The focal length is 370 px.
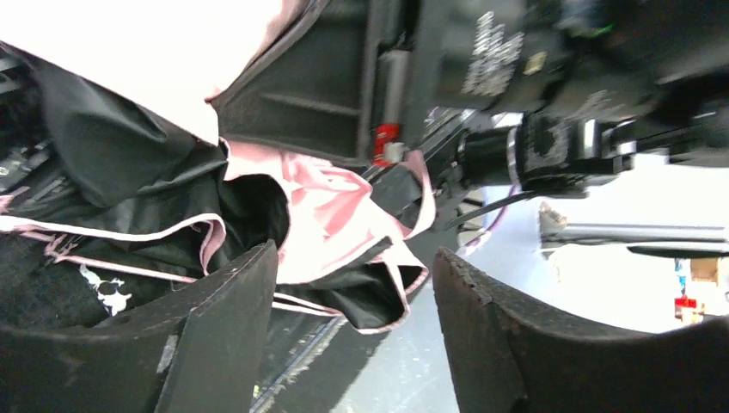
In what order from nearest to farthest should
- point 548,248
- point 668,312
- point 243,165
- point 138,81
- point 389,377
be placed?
point 138,81
point 243,165
point 389,377
point 548,248
point 668,312

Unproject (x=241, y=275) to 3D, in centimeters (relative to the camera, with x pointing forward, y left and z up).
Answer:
(11.0, 3.4, -1.9)

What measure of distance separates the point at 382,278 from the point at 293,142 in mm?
95

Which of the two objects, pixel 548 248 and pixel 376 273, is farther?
pixel 548 248

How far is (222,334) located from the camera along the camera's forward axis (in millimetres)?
94

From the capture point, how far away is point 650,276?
2.415 metres

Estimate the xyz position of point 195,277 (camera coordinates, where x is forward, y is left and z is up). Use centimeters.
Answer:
(18.3, 8.0, -3.3)

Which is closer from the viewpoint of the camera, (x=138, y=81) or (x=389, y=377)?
(x=138, y=81)

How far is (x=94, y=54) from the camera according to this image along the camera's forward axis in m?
0.100

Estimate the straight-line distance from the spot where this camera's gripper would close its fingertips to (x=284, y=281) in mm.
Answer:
50

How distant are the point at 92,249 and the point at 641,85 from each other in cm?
23.7

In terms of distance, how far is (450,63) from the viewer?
0.470ft

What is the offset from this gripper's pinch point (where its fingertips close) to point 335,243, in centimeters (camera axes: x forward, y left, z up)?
(5.0, 0.9, 0.0)

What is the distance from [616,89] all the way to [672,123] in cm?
4.3

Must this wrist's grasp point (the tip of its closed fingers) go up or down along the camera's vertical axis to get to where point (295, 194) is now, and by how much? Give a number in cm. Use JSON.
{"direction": "up", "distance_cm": 2.6}

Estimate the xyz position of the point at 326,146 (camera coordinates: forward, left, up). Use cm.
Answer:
(17.1, 1.4, 2.9)

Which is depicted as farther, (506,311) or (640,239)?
(640,239)

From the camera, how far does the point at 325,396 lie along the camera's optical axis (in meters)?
0.257

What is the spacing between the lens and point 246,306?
0.113 meters

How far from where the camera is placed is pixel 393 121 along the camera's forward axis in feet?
0.513

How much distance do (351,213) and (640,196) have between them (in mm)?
593

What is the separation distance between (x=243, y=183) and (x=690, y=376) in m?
0.178

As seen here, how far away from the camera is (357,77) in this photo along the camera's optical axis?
0.153 metres

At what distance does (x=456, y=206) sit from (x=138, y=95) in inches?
13.37

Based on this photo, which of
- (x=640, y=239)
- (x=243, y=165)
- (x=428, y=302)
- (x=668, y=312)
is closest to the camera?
(x=243, y=165)

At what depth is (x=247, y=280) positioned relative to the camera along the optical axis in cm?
11.4

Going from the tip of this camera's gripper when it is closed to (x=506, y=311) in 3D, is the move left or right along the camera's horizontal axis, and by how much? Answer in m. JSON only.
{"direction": "right", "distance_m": 0.035}
